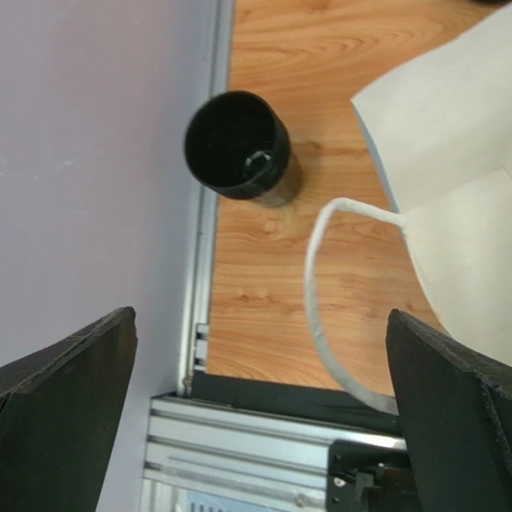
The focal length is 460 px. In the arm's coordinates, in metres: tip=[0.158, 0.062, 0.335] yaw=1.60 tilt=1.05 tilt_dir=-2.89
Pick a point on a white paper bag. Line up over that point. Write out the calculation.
White paper bag: at (468, 125)
Where the gripper would land: (380, 321)
Offset right in the picture ≈ 0.074 m
Offset up in the picture ≈ 0.109 m
Picture right, in the arm's axes = (cos(yaw), sin(yaw)) = (cos(1.60), sin(1.60)) = (-0.029, 1.000)
Picture up, in the arm's axes = (-sin(yaw), cos(yaw)) = (-1.000, -0.029)
Move = offset right × picture right + offset up × picture up = 0.074 × (-0.029, 1.000) + 0.109 × (-1.000, -0.029) = (-0.111, 0.071) m
New position = tip + move = (0.158, 0.062) + (-0.111, 0.071) = (0.047, 0.133) m
Distance to move = √((-0.111)² + 0.071²) = 0.132 m
Lined up before moving (within 0.02 m)? 0.132 ≥ 0.02, so no
